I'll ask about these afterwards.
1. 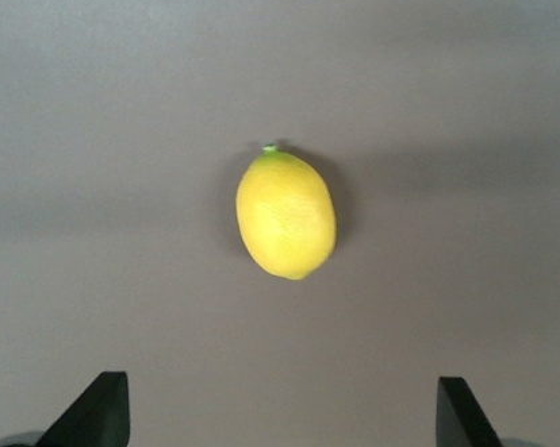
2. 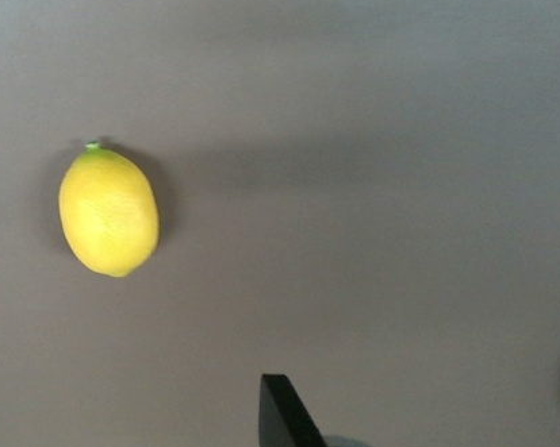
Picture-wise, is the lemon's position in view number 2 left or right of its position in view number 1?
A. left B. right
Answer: A
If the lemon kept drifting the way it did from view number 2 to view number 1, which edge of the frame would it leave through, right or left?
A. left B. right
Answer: B
